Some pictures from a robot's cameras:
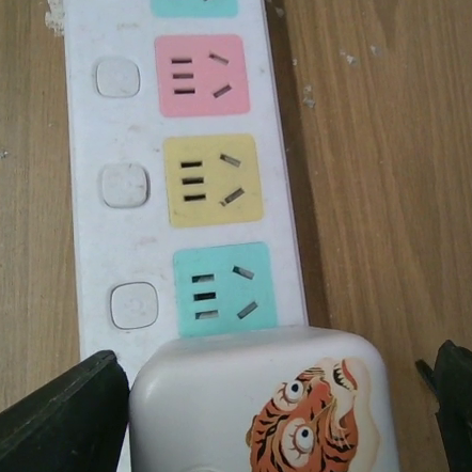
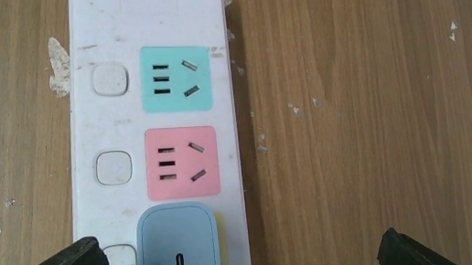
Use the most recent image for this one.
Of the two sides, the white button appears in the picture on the left.
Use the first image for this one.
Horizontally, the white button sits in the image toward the left.
